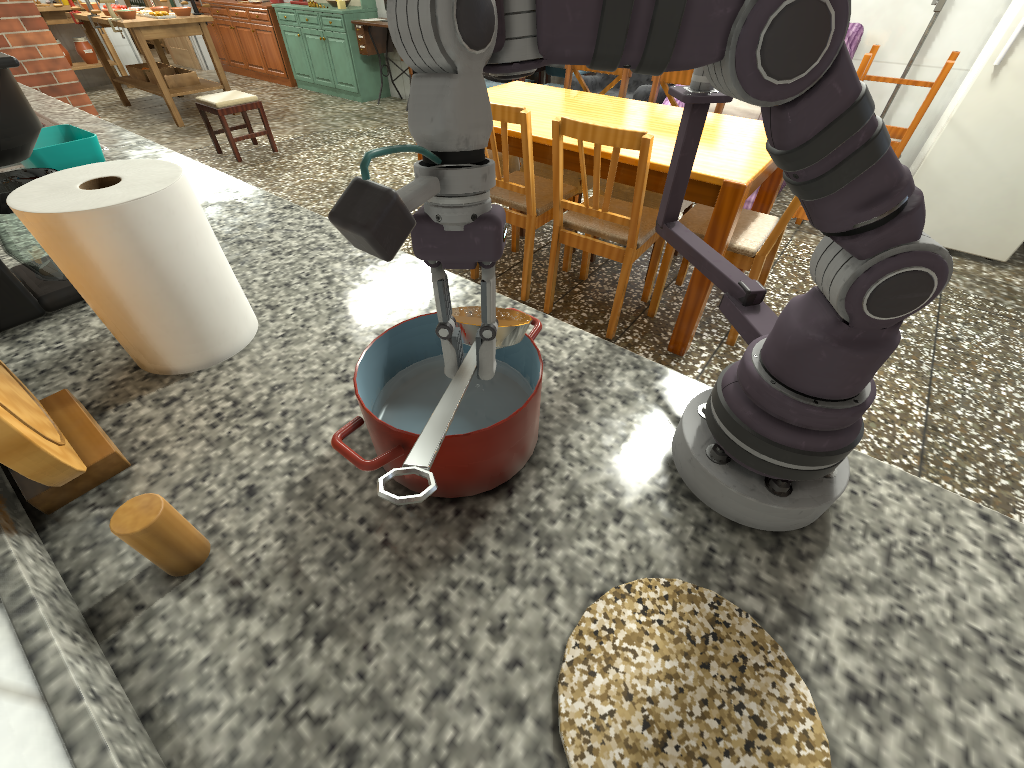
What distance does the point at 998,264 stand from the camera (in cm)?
258.2

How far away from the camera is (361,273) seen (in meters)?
0.806

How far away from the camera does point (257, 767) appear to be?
0.316 m

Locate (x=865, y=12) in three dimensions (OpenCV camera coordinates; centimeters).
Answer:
(225.4, -236.9, 276.6)

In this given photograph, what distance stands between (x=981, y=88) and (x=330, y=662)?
11.829 ft

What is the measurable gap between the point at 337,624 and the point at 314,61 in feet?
22.787

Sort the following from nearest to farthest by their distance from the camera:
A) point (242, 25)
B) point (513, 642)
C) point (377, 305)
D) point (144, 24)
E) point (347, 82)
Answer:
point (513, 642)
point (377, 305)
point (144, 24)
point (347, 82)
point (242, 25)

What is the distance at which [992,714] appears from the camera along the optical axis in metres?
0.340

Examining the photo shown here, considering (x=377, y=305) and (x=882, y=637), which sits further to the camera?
(x=377, y=305)

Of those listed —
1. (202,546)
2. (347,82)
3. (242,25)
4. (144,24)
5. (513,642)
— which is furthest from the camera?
(242,25)

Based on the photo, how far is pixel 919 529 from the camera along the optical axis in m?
0.450

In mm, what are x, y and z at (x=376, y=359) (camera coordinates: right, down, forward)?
(-157, -28, 503)

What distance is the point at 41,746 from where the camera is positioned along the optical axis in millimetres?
262

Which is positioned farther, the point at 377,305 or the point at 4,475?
the point at 377,305

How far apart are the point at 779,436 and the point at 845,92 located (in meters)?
0.264

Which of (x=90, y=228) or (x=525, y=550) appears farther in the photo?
(x=90, y=228)

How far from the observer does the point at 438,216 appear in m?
0.245

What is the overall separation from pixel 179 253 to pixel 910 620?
86.0 cm

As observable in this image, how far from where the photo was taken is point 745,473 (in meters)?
0.443

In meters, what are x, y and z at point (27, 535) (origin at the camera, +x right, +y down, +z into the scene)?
(-0.465, 0.145, 0.416)

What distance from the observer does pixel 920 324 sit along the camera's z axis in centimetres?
215.4

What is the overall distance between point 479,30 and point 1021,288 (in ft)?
11.810

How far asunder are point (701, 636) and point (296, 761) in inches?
12.92
